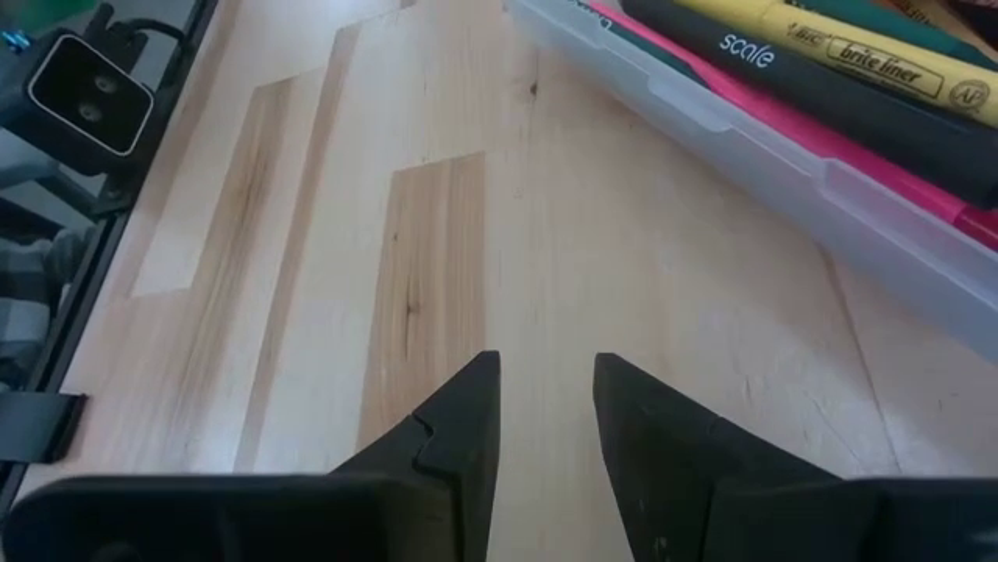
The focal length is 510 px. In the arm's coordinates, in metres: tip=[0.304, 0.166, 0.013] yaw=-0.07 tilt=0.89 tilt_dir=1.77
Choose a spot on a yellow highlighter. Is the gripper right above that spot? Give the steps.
Yellow highlighter: pixel (941, 80)
Going straight down, the gripper lands at: (573, 403)
Error right in the image ~ 0.088 m
Error up in the image ~ 0.054 m
Image right, in the arm's axes = (cos(yaw), sin(yaw)) = (cos(-0.07), sin(-0.07)) = (0.998, -0.070)
Image up, in the arm's axes = (-sin(yaw), cos(yaw)) = (0.070, 0.998)
Move = error right * image right + error up * image up = 0.088 * (0.998, -0.070) + 0.054 * (0.070, 0.998) = (0.092, 0.048) m
Target = tip + move = (0.304, 0.166) + (0.092, 0.048) = (0.396, 0.214) m
Distance to move = sqrt(0.092**2 + 0.048**2) = 0.104 m
Lined up (within 0.02 m)? 0.104 >= 0.02, so no
